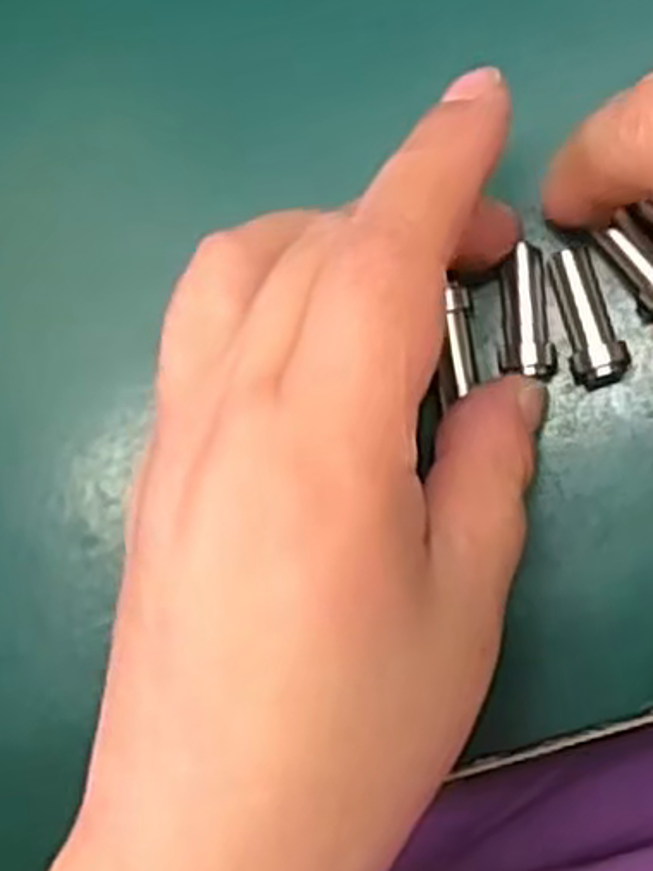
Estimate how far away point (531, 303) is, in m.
0.240
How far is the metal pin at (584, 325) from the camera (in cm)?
24.2
